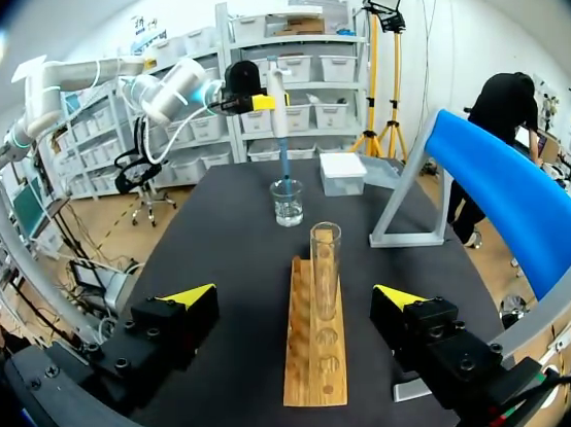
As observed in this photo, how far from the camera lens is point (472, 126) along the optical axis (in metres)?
0.160

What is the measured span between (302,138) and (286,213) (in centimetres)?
179.3

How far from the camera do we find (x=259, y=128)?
1790mm

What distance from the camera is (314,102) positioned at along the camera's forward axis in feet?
5.194

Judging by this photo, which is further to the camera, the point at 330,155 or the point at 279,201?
the point at 330,155

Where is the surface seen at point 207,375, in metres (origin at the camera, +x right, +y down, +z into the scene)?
(-0.112, 0.225, 0.227)

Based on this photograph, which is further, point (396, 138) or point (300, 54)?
point (396, 138)

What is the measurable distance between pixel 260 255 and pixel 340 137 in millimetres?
1951

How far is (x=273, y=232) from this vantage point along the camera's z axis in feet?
1.499

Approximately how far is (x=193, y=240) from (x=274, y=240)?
0.614 ft

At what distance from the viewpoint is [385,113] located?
6.502 ft

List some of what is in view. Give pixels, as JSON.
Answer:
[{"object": "tube", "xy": [323, 264]}]

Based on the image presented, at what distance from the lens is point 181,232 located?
19.00 inches

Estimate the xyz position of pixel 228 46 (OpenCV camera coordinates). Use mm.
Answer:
(-483, -1344, 1336)

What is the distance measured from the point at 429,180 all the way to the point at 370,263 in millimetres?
2233

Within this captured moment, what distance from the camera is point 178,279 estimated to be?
369 millimetres

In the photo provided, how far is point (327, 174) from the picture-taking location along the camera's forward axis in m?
0.506

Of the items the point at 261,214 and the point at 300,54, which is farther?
the point at 300,54
